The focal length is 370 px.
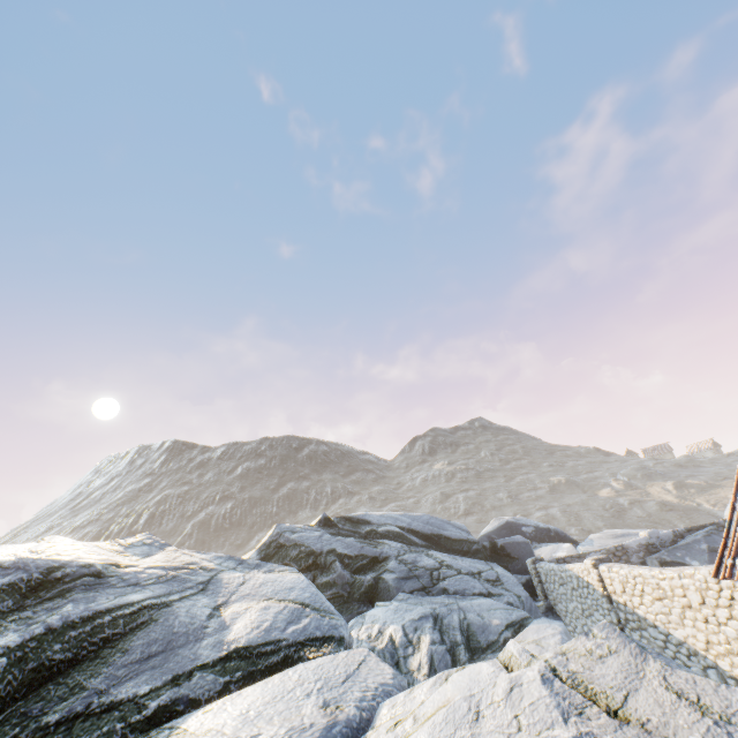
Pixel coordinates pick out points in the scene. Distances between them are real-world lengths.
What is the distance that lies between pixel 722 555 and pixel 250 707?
9.61m

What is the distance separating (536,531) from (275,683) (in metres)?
27.0

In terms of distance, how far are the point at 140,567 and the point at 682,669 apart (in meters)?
11.4

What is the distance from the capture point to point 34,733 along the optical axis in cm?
516

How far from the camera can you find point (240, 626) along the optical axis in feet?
26.0

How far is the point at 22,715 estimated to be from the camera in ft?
17.9

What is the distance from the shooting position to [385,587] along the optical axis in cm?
1466

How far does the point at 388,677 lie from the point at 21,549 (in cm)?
1064

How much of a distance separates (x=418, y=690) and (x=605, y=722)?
2366 millimetres

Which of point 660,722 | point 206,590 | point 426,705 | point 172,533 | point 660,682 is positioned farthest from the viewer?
point 172,533

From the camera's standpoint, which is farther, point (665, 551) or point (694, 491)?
point (694, 491)

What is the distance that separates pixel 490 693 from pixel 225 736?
3.33 m

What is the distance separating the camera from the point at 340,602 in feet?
49.7

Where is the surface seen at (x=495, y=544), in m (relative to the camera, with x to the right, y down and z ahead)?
(7.05, 9.82, 20.61)

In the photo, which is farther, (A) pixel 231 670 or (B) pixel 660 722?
(A) pixel 231 670

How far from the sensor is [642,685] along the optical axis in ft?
10.8

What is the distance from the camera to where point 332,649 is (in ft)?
23.8

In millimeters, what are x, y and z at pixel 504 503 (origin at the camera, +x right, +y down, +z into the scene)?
(24533, 24324, 66812)

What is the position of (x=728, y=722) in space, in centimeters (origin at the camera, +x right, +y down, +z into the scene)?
(265, 261, 273)

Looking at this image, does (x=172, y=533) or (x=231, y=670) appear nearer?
(x=231, y=670)

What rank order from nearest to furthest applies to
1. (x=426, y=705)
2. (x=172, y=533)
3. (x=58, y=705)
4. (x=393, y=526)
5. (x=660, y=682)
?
1. (x=660, y=682)
2. (x=426, y=705)
3. (x=58, y=705)
4. (x=393, y=526)
5. (x=172, y=533)

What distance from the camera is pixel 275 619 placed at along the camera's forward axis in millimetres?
8250

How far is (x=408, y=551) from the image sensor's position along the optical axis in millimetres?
17594
